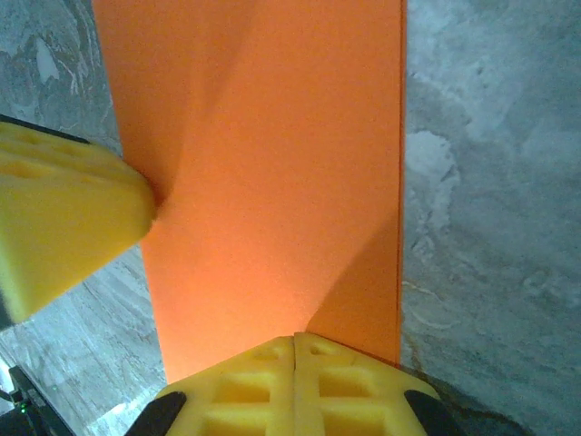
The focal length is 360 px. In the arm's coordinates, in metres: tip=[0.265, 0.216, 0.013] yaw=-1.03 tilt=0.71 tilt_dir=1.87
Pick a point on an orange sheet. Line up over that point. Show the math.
Orange sheet: at (259, 111)
Going straight down, the gripper lands at: (300, 349)
Gap right in the image ≈ -0.009 m
Gap up in the image ≈ 0.061 m
Image right, in the arm's axes = (cos(yaw), sin(yaw)) = (cos(-1.03), sin(-1.03)) = (0.515, -0.857)
Image up, in the arm's axes = (-sin(yaw), cos(yaw)) = (0.857, 0.515)
Move = gap right · image right + gap up · image up = -0.009 · (0.515, -0.857) + 0.061 · (0.857, 0.515) = (0.048, 0.039) m
Goal = tip + move = (0.265, 0.216) + (0.048, 0.039) = (0.313, 0.255) m
Length of the move = √(0.048² + 0.039²) = 0.062 m
Lined up already (within 0.02 m)? 0.062 ≥ 0.02, so no
